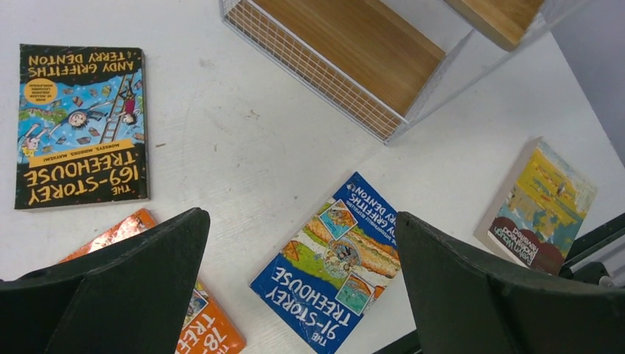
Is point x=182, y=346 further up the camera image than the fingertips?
No.

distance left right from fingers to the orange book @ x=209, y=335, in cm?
It comes to 10.6 centimeters left.

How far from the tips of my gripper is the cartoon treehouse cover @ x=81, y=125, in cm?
Distance is 35.3 centimeters.

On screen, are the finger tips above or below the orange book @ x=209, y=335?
The finger tips appear above the orange book @ x=209, y=335 in the picture.

